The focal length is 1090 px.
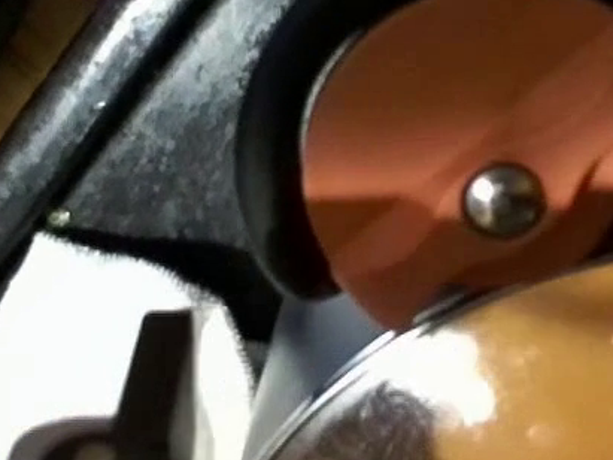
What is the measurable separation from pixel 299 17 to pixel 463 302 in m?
0.052

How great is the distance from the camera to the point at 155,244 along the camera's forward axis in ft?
1.173

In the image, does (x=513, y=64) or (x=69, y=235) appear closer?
(x=513, y=64)

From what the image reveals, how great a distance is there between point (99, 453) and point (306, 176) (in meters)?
0.067

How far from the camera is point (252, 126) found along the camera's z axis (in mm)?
172

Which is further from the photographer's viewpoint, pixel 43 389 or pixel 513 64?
pixel 43 389

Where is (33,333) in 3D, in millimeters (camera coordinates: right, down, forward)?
(-88, 33, 349)

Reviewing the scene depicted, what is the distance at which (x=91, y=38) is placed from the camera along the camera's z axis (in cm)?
33.2

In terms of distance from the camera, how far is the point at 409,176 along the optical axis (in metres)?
0.169

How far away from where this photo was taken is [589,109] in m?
0.163

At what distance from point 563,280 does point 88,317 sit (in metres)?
0.195

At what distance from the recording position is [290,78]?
0.166 meters

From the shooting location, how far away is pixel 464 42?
0.527ft

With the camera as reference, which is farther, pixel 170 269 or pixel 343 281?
pixel 170 269

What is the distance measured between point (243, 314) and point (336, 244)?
0.191m

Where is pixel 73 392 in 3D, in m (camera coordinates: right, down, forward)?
(-0.073, 0.050, 0.339)

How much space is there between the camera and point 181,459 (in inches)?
5.38

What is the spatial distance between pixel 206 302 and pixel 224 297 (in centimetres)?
3.1

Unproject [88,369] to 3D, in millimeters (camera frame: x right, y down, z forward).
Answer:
(-68, 43, 338)

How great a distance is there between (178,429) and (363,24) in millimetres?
68

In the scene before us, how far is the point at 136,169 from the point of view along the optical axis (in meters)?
0.349
